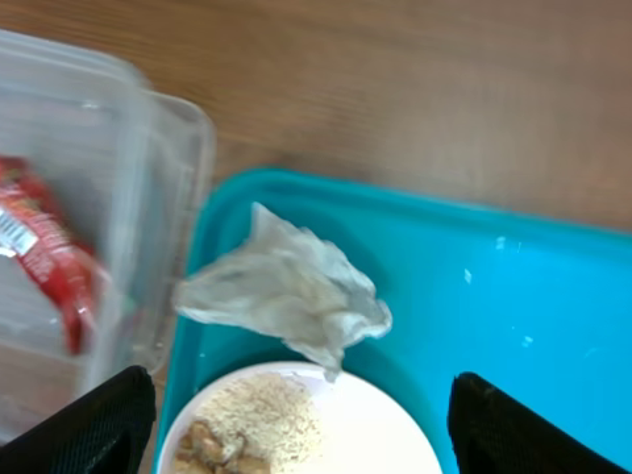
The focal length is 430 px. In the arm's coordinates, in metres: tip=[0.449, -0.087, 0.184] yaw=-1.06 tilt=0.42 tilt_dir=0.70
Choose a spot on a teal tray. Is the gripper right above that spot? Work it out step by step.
Teal tray: pixel (562, 308)
Going straight down, the gripper lands at: (323, 283)
Offset right in the picture ≈ 0.150 m
Offset up in the picture ≈ -0.018 m
Picture right, in the arm's axes = (cos(yaw), sin(yaw)) = (cos(-1.06), sin(-1.06)) = (0.489, -0.872)
Picture up, in the arm's axes = (-sin(yaw), cos(yaw)) = (0.872, 0.489)
Move = offset right * picture right + offset up * picture up = 0.150 * (0.489, -0.872) + (-0.018) * (0.872, 0.489) = (0.058, -0.140) m
Goal = tip + move = (0.449, -0.087) + (0.058, -0.140) = (0.507, -0.227) m
Distance to move = sqrt(0.058^2 + (-0.140)^2) = 0.152 m
Lined up (within 0.02 m)? 0.152 >= 0.02, so no
